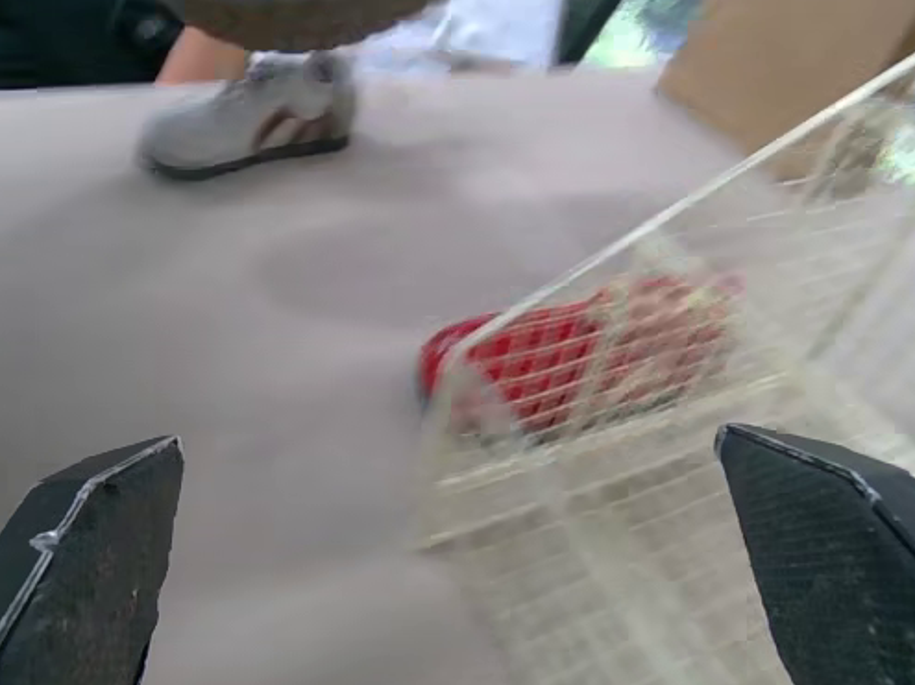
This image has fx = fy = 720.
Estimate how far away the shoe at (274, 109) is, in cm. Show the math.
Physical size ≈ 14.7 cm
Endpoints: (142, 137), (356, 92)
Size in the image = √((356 − 142)² + (137 − 92)²) = 219 px
Distance from the camera = focal length × physical size ÷ size in the image = 720 × 14.7 ÷ 219 = 48.3 cm
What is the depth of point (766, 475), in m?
0.090
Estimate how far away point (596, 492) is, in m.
0.331
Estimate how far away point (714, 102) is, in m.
0.613
